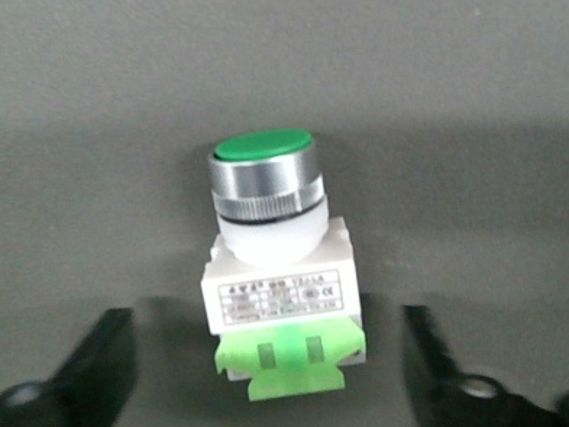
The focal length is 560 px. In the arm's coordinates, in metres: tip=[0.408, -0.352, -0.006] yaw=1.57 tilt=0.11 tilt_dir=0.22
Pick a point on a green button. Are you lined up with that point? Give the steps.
Green button: pixel (272, 265)
Spot straight below the gripper: (270, 352)
Error right in the picture: about 0.003 m
Error up in the picture: about 0.038 m
Picture right, in the arm's axes = (cos(yaw), sin(yaw)) = (cos(1.57), sin(1.57)) = (0.001, 1.000)
Picture up, in the arm's axes = (-sin(yaw), cos(yaw)) = (-1.000, 0.001)
Move = error right * picture right + error up * picture up = 0.003 * (0.001, 1.000) + 0.038 * (-1.000, 0.001) = (-0.038, 0.003) m
New position = tip + move = (0.408, -0.352) + (-0.038, 0.003) = (0.370, -0.349) m
Distance to move = sqrt((-0.038)^2 + 0.003^2) = 0.038 m
Lined up (within 0.02 m)? 0.038 >= 0.02, so no
